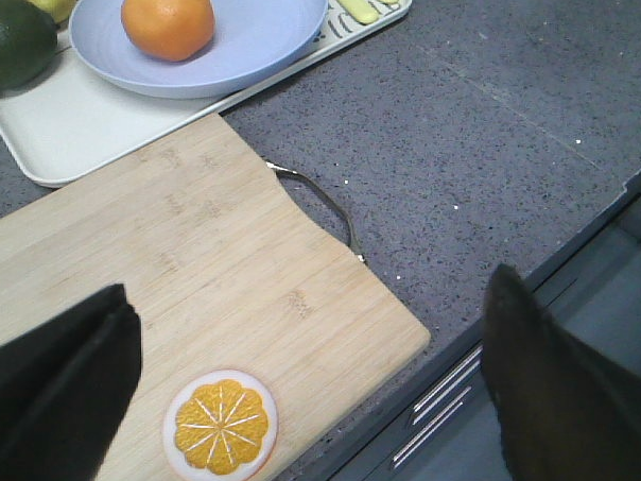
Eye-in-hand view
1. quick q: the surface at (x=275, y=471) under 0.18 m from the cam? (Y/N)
N
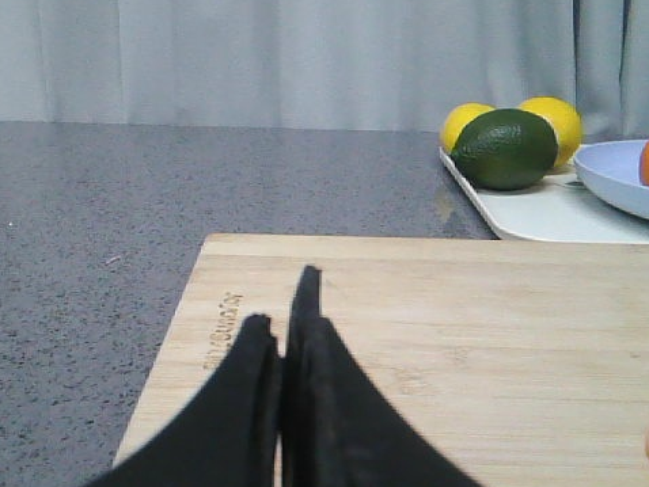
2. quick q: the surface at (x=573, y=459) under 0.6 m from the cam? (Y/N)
Y
